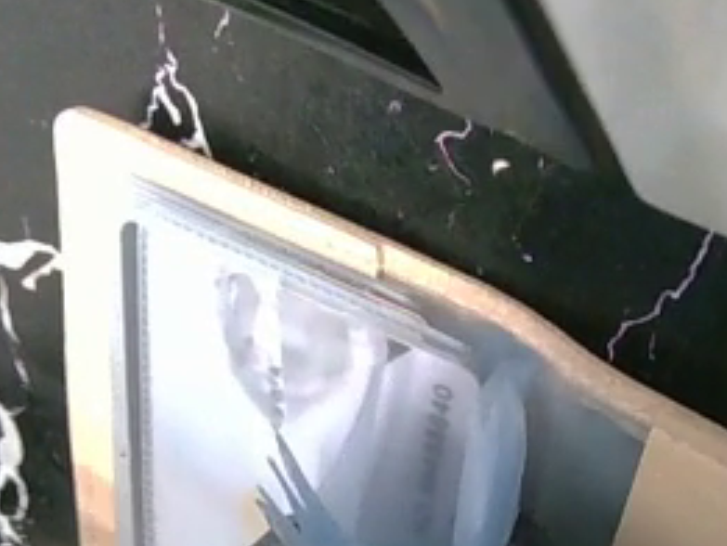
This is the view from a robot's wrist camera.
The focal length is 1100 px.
Of the spot at pixel (279, 327) and the spot at pixel (65, 463), which lies nearer to the camera? Answer in a sentence.
Of the spot at pixel (65, 463) and the spot at pixel (279, 327), the one nearer the lens is the spot at pixel (279, 327).
How far back from the spot at pixel (572, 399) is the spot at pixel (349, 405) along the optical axis? Answer in a sentence.
Behind the spot at pixel (572, 399), at a greater camera distance, sits the spot at pixel (349, 405), by 2.0 cm.
From where the camera stands, is the spot at pixel (396, 508) or the spot at pixel (664, 544) closer? Answer in a sentence.
From the camera's viewpoint, the closer of the spot at pixel (396, 508) and the spot at pixel (664, 544) is the spot at pixel (664, 544).
Checking: how far is the spot at pixel (533, 201) from my camera right now? Answer in a sentence.
The camera is separated from the spot at pixel (533, 201) by 13.0 cm.
I need the actual distance from the spot at pixel (349, 405) to the spot at pixel (572, 399), not the on-screen one. Reply in plain English.
Straight-line distance, the spot at pixel (349, 405) to the spot at pixel (572, 399): 3.3 cm.
